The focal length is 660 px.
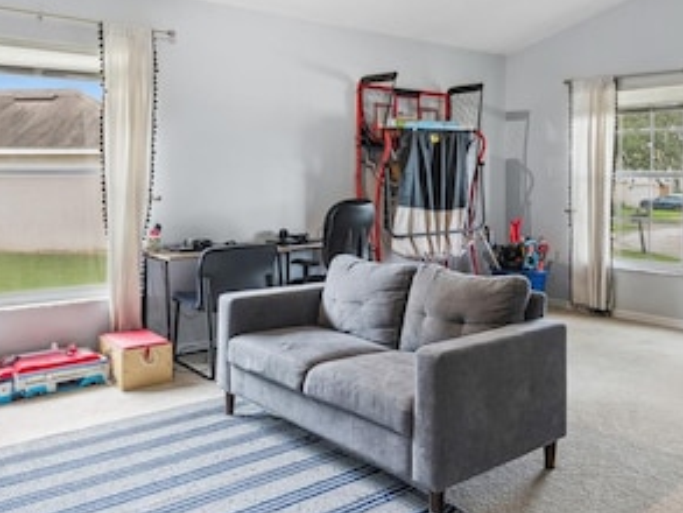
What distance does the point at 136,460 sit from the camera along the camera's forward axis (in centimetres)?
303

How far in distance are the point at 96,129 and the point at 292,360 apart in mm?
2305

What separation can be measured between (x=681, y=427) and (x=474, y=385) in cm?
165

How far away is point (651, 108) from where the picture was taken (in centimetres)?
575

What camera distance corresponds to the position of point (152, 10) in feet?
14.3

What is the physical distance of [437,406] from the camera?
2.45 meters

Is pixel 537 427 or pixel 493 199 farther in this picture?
pixel 493 199

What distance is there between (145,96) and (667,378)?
3805mm

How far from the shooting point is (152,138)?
440 centimetres

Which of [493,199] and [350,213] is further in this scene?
[493,199]

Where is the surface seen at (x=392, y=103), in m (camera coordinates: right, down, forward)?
(0.45, -1.38, 5.79)

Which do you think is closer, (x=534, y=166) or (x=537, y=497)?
(x=537, y=497)

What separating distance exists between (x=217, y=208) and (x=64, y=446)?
82.6 inches

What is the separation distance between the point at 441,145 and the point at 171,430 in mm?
3077

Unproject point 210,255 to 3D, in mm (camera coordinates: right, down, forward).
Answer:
(-795, -23, 4009)

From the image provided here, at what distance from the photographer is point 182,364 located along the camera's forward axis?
176 inches

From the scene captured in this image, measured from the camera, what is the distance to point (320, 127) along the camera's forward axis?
5.38 meters

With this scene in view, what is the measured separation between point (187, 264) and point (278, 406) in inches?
72.0

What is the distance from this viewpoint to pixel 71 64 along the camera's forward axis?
13.5 ft

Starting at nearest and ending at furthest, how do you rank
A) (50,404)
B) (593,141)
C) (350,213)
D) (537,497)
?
(537,497), (50,404), (350,213), (593,141)

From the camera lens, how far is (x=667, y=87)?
562cm

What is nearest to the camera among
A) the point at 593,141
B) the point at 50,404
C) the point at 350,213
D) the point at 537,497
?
the point at 537,497

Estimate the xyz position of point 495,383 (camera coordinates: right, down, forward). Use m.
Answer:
(0.59, 0.47, 2.64)
